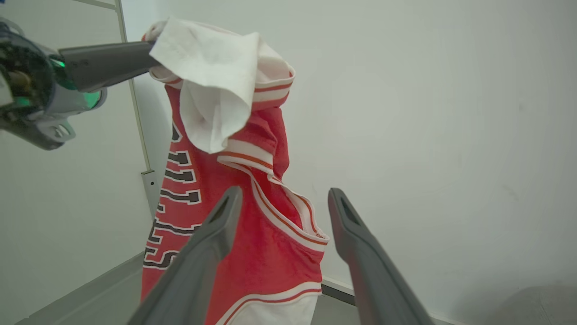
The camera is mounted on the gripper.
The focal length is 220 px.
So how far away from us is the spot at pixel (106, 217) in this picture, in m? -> 0.703
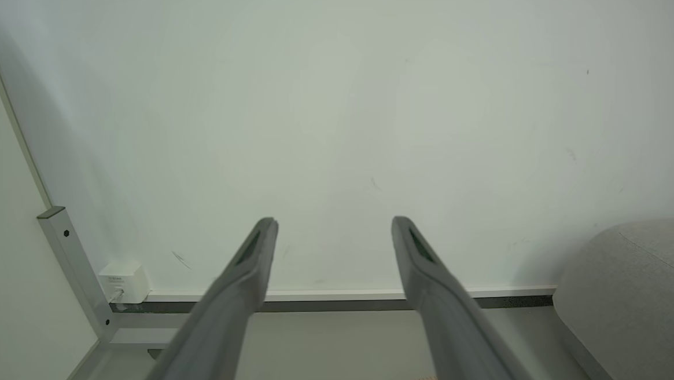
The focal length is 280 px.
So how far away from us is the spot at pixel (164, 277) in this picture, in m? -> 0.718
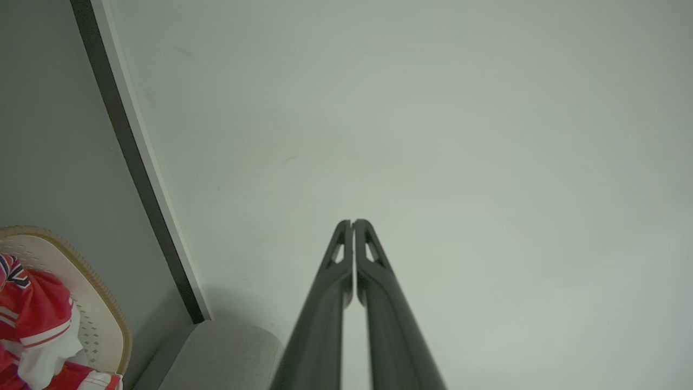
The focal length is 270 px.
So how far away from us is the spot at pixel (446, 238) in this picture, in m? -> 0.680
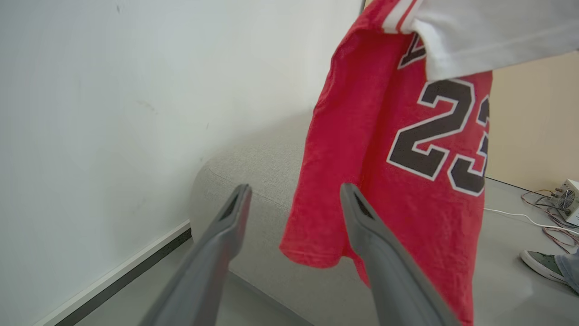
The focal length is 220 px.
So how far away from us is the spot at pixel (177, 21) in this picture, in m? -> 0.455
